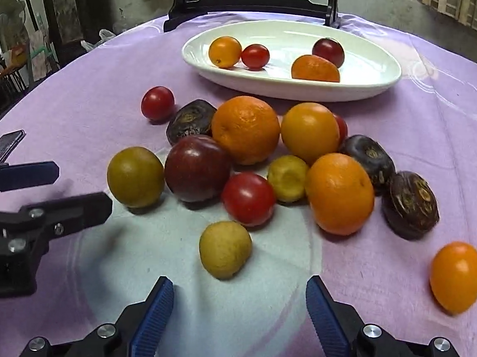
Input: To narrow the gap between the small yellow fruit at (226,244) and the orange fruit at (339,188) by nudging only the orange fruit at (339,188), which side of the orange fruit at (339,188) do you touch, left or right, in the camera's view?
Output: Right.
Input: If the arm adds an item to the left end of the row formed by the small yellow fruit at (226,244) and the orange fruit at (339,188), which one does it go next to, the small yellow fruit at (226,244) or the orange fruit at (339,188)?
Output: The small yellow fruit.
